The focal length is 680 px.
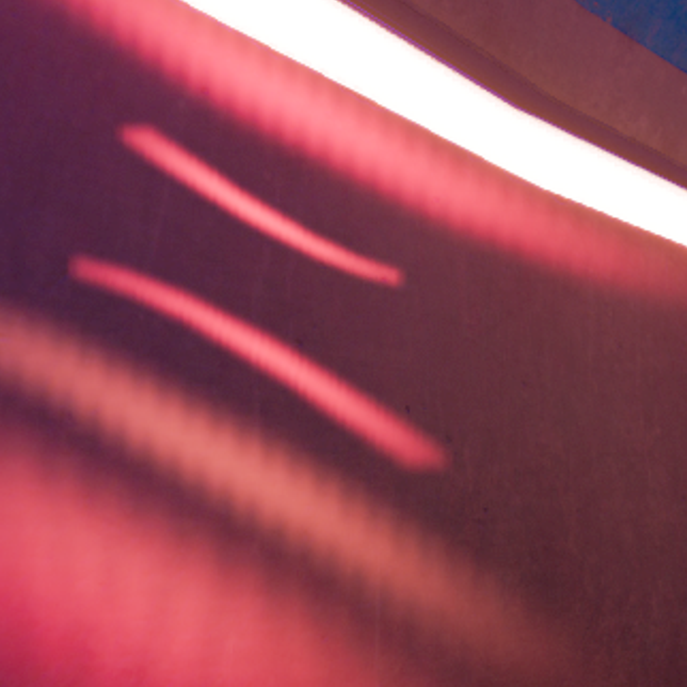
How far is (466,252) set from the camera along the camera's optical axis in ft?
19.0

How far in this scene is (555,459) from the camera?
635 centimetres

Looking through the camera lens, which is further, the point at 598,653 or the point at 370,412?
the point at 598,653

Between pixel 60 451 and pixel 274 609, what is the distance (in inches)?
64.0

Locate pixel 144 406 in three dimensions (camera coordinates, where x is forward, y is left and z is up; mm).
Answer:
(3588, 1080, -324)

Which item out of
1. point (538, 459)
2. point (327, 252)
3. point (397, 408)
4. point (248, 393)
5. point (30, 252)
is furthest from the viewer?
point (538, 459)

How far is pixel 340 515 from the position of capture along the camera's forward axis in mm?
4520

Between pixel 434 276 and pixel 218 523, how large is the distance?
2626 millimetres

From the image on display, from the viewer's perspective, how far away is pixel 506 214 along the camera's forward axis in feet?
20.5

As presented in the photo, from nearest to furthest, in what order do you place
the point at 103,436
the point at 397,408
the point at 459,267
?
the point at 103,436
the point at 397,408
the point at 459,267

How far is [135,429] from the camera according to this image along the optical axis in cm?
354

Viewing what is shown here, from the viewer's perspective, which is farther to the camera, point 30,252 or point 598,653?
point 598,653

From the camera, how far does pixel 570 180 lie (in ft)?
25.1

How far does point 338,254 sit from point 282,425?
126 centimetres

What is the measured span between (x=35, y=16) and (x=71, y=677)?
10.6 feet

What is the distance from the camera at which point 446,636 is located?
512 cm

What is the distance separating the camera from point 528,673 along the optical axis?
5744mm

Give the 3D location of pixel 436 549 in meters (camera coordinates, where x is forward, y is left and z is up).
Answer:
(5.14, -0.61, -1.42)

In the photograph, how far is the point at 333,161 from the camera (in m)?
4.77

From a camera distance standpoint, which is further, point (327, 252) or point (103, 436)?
point (327, 252)

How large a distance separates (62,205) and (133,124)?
691mm

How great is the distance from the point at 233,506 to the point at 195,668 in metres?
0.82

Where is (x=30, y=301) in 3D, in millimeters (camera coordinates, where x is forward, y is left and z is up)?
(3123, 1515, 204)
